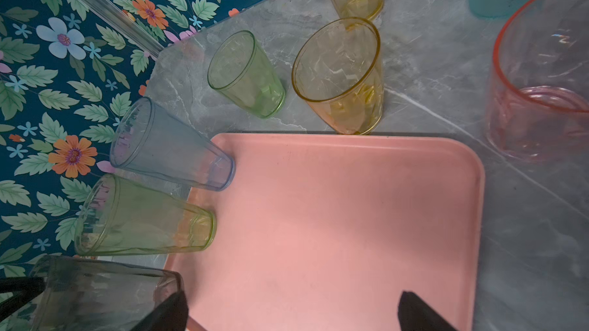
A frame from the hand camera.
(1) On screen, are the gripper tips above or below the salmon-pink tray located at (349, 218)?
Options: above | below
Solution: below
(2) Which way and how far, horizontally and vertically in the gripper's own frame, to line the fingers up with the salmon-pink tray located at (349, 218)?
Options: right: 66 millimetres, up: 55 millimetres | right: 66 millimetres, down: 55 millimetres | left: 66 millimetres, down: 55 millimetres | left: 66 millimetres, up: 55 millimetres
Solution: right: 66 millimetres, down: 55 millimetres
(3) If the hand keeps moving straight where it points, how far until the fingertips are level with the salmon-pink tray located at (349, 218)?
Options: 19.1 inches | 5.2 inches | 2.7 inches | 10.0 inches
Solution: 5.2 inches
